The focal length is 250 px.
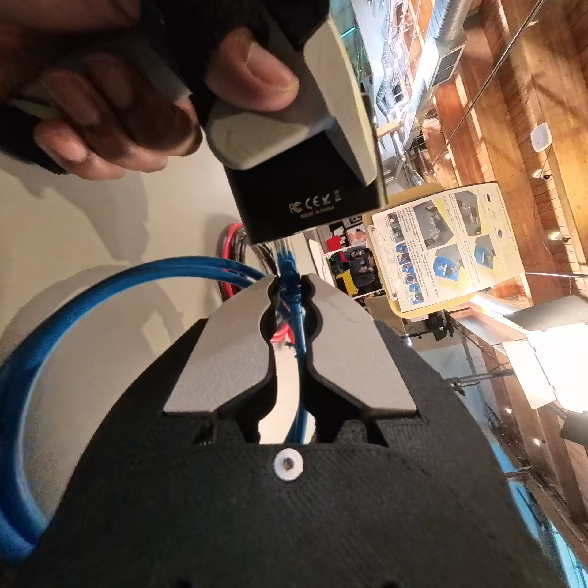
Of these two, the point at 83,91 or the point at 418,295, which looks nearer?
the point at 83,91

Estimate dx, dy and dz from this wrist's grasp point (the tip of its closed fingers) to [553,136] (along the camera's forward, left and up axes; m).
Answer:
(2.455, -2.733, 1.655)

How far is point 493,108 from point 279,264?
5.347 metres

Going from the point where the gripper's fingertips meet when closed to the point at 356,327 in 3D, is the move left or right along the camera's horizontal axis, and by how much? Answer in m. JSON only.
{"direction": "right", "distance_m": 0.024}

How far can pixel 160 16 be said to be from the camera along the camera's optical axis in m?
0.075

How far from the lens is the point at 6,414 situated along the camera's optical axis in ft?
0.266

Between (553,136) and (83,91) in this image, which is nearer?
(83,91)

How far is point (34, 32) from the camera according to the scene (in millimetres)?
89

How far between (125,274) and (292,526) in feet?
0.355

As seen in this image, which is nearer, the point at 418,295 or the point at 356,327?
the point at 356,327

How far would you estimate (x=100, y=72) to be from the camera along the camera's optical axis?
0.303ft

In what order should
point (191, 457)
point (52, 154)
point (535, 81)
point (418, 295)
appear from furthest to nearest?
point (535, 81), point (418, 295), point (52, 154), point (191, 457)

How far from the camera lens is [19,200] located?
109mm

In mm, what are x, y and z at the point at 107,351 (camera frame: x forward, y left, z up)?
(124, 93, -29)

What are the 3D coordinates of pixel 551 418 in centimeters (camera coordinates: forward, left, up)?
(472.2, -492.1, -237.7)

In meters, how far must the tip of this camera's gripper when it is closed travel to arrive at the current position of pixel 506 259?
0.828

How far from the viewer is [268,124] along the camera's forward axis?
9.5 cm

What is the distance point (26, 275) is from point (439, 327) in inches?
76.82

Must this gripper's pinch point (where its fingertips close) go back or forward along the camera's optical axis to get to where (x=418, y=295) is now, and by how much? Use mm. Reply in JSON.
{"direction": "forward", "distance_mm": 525}

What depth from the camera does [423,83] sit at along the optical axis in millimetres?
3985

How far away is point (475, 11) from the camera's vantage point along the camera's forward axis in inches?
139.71

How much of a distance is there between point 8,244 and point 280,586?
14.6 centimetres

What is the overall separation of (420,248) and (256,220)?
66.0cm

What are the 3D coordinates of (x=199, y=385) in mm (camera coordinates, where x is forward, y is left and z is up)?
(70, 27, -26)

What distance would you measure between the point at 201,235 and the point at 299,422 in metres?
0.174

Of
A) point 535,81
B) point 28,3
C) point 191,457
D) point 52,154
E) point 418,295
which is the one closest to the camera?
point 191,457

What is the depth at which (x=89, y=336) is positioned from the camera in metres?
0.118
